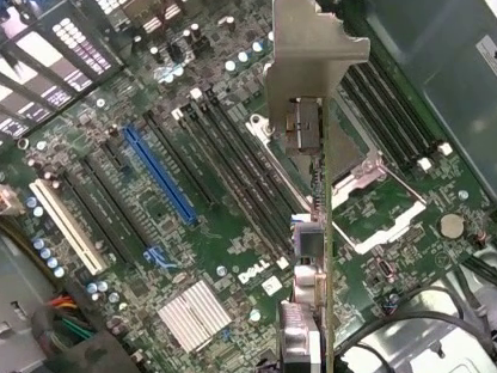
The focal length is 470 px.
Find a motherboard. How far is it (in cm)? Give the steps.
Position in the image: (160, 191)
Edge pixels: (77, 304), (399, 72)
Apparent size = sqrt((399 - 77)^2 + (304 - 72)^2) = 397 px
Real size: about 31.3 cm
Distance = focal length * real size / apparent size = 470 * 31.3 / 397 = 37.1 cm
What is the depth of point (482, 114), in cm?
31.8
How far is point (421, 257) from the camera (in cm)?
38.2
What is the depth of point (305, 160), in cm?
37.6
